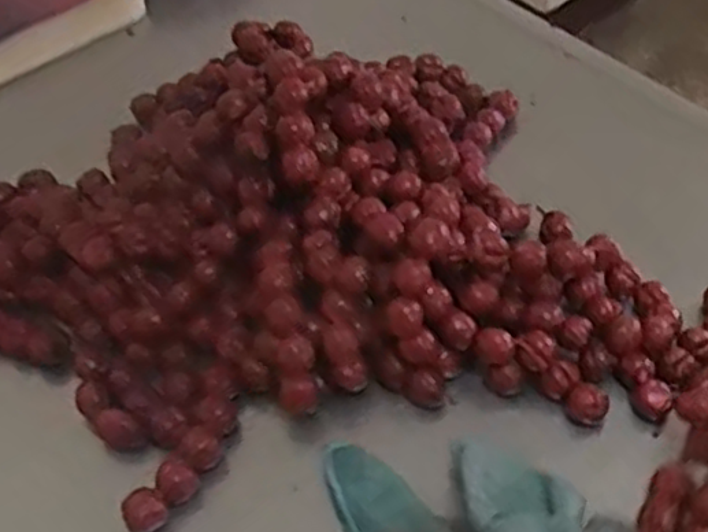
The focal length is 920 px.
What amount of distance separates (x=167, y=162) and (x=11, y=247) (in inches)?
6.39

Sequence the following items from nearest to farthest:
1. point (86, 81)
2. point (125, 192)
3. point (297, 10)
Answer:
point (125, 192) → point (86, 81) → point (297, 10)

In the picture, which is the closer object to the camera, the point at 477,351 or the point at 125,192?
the point at 477,351

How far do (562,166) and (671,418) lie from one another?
0.381 m

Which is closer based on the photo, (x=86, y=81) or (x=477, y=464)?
(x=477, y=464)

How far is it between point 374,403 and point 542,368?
157 millimetres

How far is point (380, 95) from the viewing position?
89.2cm

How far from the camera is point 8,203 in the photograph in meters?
0.944

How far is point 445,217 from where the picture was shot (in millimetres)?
789

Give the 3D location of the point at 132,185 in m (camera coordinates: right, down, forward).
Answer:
(-0.215, -0.078, 0.917)

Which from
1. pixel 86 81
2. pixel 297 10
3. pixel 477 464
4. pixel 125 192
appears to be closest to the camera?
pixel 477 464

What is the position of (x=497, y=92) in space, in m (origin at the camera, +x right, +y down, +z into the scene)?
(0.164, -0.196, 1.031)

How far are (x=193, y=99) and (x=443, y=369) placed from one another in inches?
15.34

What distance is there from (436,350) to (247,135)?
0.259 m

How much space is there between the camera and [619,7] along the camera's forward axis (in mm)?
2377

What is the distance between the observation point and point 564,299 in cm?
85.2

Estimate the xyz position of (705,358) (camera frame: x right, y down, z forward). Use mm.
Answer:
(318, 83, 801)

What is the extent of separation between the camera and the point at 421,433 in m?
0.821

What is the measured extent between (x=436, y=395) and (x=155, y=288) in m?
0.286

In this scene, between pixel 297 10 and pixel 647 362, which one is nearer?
pixel 647 362

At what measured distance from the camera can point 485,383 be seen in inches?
32.77

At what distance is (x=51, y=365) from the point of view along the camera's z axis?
2.791ft

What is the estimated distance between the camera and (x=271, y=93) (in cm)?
83.4
